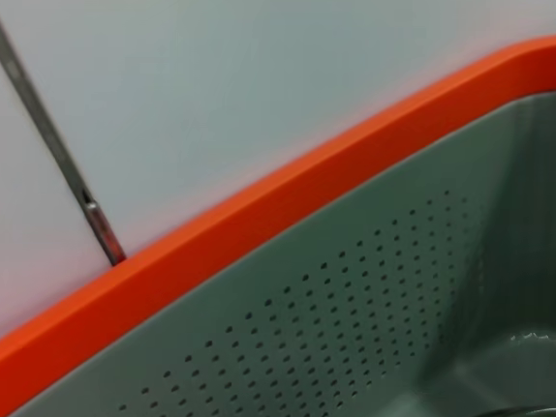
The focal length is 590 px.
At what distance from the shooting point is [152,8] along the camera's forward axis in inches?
7.11

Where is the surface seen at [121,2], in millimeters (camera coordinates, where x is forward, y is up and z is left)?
(175, 61, 46)

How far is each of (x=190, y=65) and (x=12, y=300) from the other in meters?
0.100

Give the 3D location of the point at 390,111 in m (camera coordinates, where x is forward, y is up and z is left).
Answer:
(0.245, 0.040, -0.046)

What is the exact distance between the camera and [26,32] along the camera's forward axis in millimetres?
167

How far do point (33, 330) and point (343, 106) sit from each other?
14.0cm

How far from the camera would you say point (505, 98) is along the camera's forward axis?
267 millimetres

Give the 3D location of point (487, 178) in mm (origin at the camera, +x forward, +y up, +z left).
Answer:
(289, 14, -101)

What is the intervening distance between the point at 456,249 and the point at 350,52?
132 millimetres

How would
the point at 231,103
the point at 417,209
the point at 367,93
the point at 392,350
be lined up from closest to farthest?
the point at 231,103 → the point at 367,93 → the point at 417,209 → the point at 392,350

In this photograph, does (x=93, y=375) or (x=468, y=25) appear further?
(x=468, y=25)

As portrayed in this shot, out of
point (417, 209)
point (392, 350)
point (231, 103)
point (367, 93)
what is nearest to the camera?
point (231, 103)

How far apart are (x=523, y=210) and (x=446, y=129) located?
8.0cm

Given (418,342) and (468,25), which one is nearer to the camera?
(468,25)

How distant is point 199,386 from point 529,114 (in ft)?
0.628

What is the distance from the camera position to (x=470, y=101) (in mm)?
258

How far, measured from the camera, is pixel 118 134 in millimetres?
193

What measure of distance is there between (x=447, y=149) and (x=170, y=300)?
138mm

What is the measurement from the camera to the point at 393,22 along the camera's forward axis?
0.227m

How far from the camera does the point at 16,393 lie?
199 mm

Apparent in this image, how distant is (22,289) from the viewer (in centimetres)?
20.2

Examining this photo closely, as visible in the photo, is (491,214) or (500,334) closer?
(491,214)

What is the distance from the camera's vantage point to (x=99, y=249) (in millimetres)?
209
